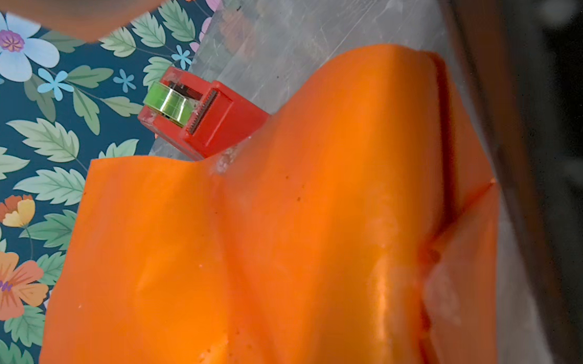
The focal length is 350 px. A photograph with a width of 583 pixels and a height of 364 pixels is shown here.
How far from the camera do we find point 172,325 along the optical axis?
12.5cm

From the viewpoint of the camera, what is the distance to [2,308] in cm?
44.9

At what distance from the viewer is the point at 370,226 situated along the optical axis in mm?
72

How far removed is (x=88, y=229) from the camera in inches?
7.21

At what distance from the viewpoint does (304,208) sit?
0.293ft

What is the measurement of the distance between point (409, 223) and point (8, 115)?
55.2 centimetres

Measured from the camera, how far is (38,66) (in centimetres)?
51.0

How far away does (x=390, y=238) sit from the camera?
0.230ft

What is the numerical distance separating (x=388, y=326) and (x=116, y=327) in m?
0.120

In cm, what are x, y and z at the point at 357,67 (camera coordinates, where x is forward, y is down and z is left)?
(9.3, -2.7, -1.8)

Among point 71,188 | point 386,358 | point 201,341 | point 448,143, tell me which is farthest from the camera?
point 71,188

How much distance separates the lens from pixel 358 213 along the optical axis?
0.075 metres

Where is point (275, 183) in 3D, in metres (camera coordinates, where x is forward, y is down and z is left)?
(0.107, 0.001, 0.004)

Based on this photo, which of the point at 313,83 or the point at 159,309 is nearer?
the point at 313,83

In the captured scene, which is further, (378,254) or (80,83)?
(80,83)

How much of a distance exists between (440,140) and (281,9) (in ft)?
1.259

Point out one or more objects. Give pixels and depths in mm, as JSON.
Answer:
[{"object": "red tape dispenser", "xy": [207, 115], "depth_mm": 247}]
